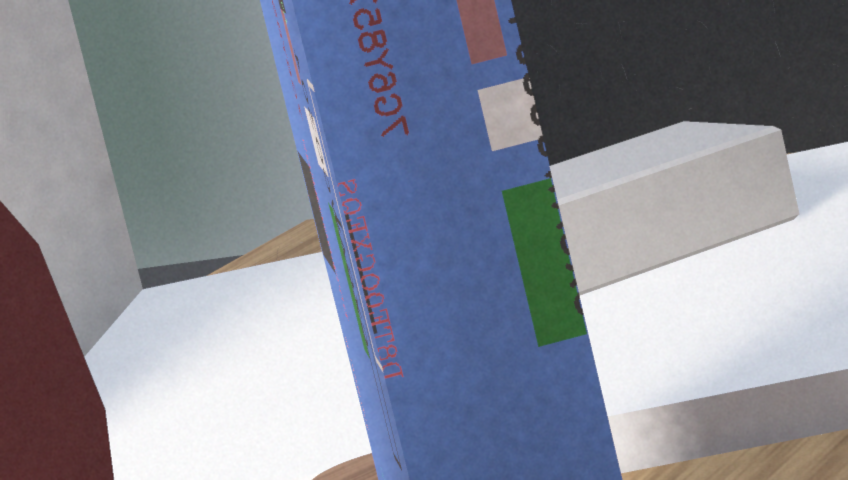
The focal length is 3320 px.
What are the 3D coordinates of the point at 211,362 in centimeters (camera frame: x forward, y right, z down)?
(97.2, -6.2, 3.6)

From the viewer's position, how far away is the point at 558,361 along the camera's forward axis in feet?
2.029

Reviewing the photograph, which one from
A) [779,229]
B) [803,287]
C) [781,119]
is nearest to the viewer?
[803,287]

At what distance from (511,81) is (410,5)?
2.3 cm

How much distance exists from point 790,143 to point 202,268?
16.273 ft

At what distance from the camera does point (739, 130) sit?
97.6cm

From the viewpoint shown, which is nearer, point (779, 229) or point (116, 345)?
point (779, 229)

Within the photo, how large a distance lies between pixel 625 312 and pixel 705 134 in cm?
9.4

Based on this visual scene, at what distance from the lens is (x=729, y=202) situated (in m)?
0.962

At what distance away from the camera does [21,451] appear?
1.357 feet

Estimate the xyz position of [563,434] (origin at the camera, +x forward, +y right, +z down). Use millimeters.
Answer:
(621, 26, 36)

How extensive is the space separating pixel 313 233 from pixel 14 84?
0.232 metres

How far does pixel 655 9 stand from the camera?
133.7 centimetres

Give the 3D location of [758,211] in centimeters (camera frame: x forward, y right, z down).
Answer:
(96.7, 9.7, -0.8)

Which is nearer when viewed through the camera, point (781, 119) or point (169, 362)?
point (169, 362)

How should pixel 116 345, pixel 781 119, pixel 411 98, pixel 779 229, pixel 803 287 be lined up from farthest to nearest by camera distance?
pixel 781 119
pixel 116 345
pixel 779 229
pixel 803 287
pixel 411 98

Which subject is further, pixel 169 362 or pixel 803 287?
pixel 169 362

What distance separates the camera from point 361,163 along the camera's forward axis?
60.8 centimetres

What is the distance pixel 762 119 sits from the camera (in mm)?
1329

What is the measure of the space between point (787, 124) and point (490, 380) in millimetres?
724

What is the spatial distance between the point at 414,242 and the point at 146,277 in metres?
5.713

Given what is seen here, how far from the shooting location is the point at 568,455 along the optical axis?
622mm

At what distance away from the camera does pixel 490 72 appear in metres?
0.608
